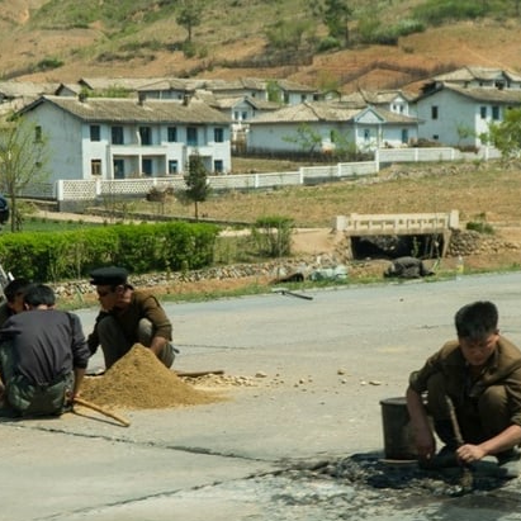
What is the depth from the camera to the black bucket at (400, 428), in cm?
861.7
